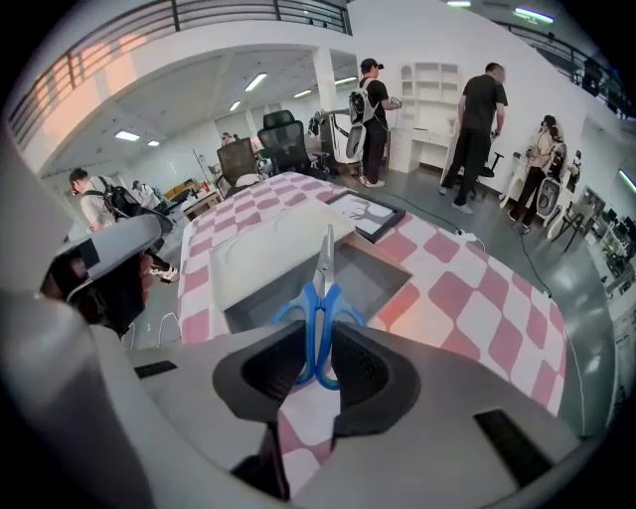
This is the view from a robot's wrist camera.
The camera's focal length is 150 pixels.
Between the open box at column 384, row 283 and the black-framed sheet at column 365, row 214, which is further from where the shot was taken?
The black-framed sheet lies farther out.
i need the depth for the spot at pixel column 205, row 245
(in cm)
That's 41.1 cm.
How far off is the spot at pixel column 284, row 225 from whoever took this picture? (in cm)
About 27.6 cm from the camera.
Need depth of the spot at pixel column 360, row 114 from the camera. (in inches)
It's 56.5 in away.
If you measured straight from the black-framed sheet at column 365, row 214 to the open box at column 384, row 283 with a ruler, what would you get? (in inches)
Close to 8.1 in.
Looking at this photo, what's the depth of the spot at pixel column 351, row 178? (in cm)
Approximately 224.7 cm.
